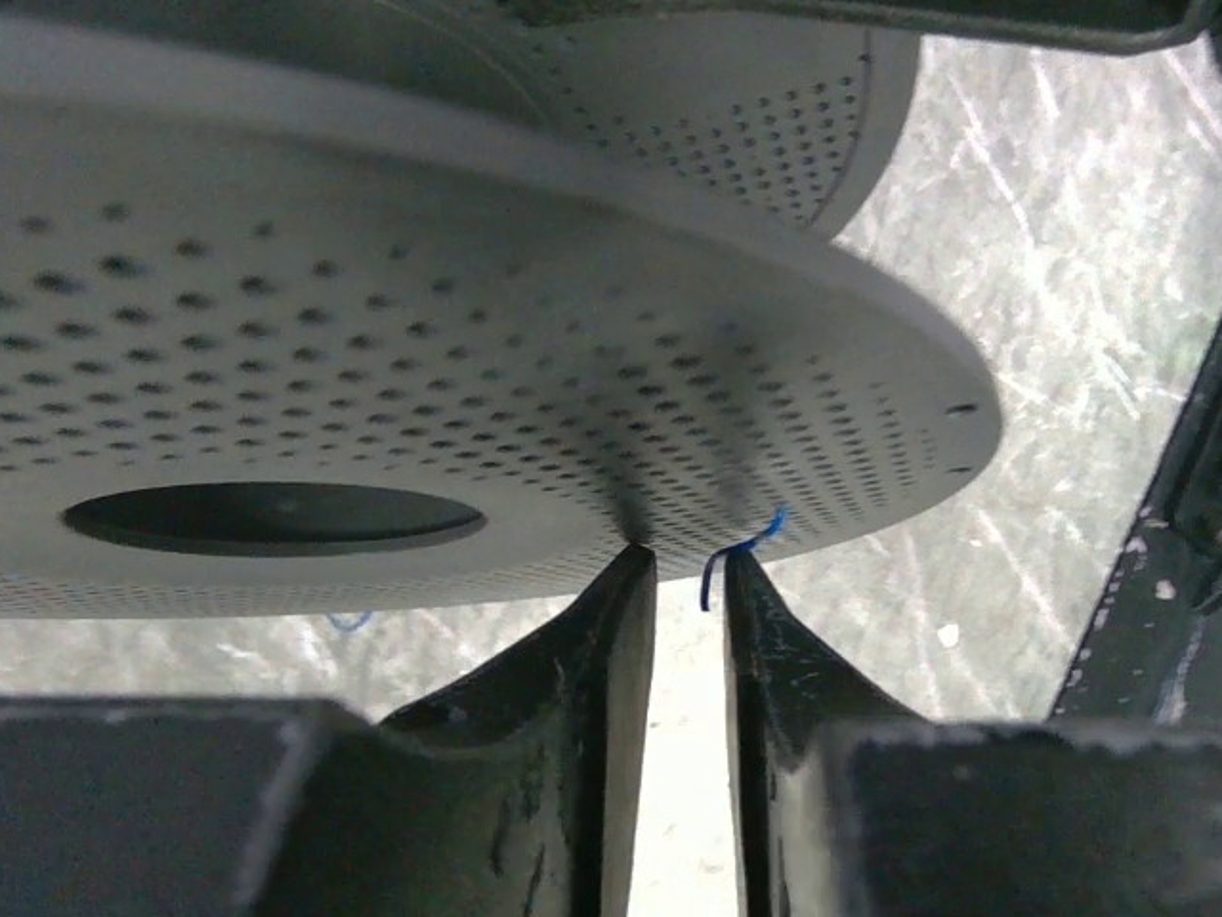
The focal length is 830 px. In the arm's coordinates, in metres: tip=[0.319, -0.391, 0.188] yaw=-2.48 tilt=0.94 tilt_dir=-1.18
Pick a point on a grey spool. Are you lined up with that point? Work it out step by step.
Grey spool: at (287, 285)
Going straight down, the gripper lands at: (549, 510)
Error right in the image ~ -0.053 m
Error up in the image ~ 0.027 m
Image right, in the arm's axes = (cos(yaw), sin(yaw)) = (cos(-2.48), sin(-2.48)) = (-0.789, -0.614)
Image up, in the arm's axes = (-sin(yaw), cos(yaw)) = (0.614, -0.789)
Move = error right * image right + error up * image up = -0.053 * (-0.789, -0.614) + 0.027 * (0.614, -0.789) = (0.058, 0.011) m
New position = tip + move = (0.319, -0.391) + (0.058, 0.011) = (0.377, -0.380) m
Distance to move = sqrt(0.058**2 + 0.011**2) = 0.059 m
Lined up (within 0.02 m)? 0.059 >= 0.02, so no
